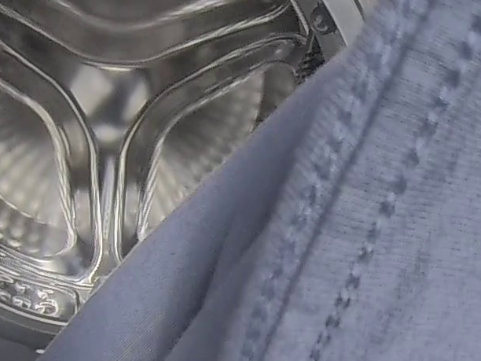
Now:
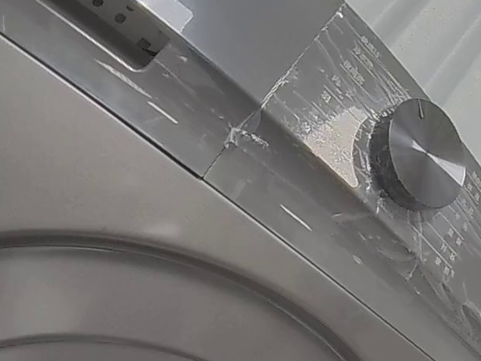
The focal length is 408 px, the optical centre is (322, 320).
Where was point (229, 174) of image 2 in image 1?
out of view
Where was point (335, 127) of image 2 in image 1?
out of view
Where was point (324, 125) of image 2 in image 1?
out of view
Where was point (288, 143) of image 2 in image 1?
out of view
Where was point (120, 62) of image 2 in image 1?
out of view
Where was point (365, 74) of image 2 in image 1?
out of view
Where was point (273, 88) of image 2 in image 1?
out of view
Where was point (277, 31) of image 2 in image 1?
out of view
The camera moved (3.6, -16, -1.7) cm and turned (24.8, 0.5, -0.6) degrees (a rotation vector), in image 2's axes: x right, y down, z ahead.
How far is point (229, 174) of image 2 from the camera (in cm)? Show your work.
Same point in image 1: out of view, so can't triangulate
Estimated depth ≈ 17.4 cm
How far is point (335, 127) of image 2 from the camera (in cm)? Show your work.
Same point in image 1: out of view, so can't triangulate
Estimated depth ≈ 18.4 cm
